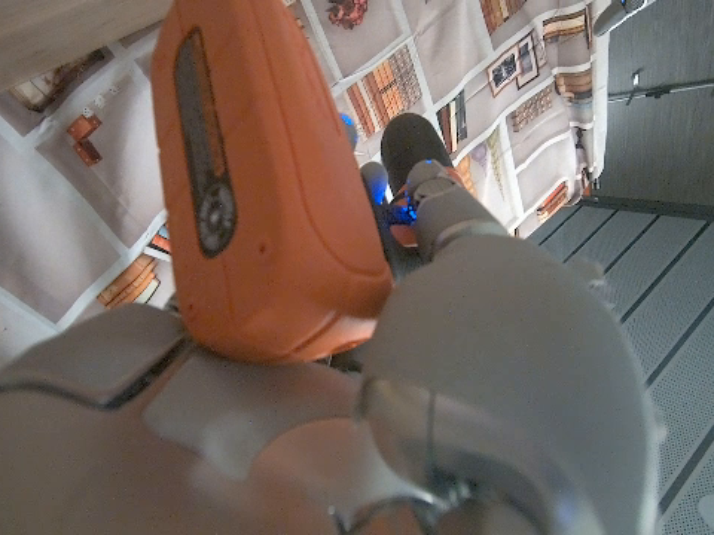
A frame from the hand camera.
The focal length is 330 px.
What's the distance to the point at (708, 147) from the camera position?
Somewhere near 1711 mm.
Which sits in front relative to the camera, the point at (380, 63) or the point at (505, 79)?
The point at (380, 63) is nearer.
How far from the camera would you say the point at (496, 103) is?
It's roughly 899 mm from the lens.
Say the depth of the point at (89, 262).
The depth is 525 mm.
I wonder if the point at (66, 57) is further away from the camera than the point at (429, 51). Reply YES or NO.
NO
